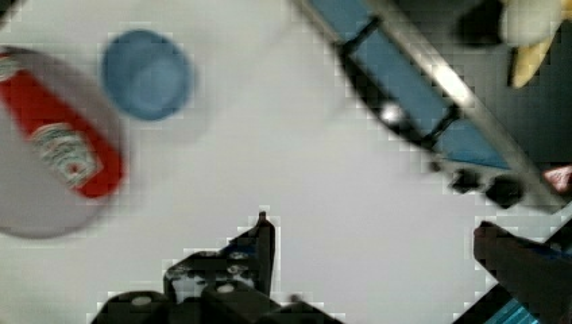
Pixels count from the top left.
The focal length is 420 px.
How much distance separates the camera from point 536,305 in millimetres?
129 millimeters
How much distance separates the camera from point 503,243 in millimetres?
150 millimeters
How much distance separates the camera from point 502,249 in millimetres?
149 millimeters
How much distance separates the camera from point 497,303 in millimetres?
510 millimeters
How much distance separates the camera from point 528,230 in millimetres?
516 millimeters
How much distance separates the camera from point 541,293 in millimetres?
126 millimeters
